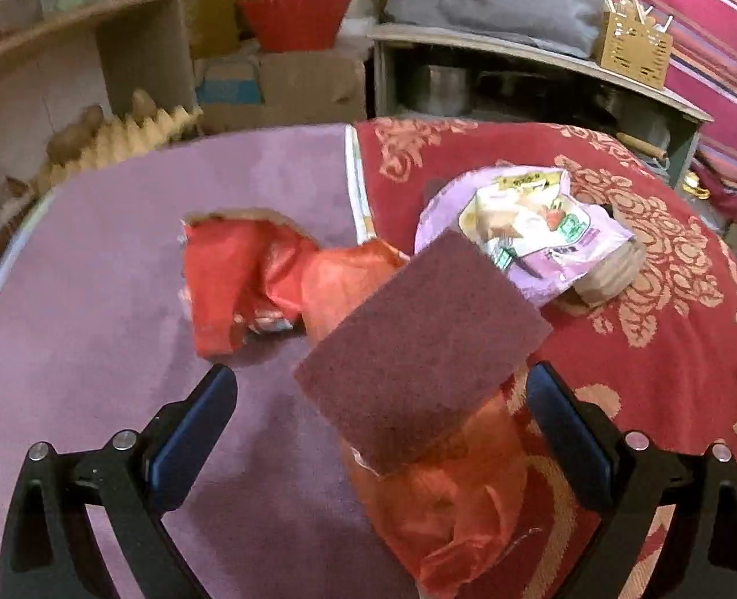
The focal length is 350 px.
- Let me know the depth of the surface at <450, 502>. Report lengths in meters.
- 0.102 m
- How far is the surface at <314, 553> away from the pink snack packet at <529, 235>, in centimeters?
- 14.4 cm
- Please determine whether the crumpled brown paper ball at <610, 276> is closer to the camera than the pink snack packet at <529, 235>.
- no
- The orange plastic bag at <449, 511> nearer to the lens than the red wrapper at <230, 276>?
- yes
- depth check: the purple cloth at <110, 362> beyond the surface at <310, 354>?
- yes
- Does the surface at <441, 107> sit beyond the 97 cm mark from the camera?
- no
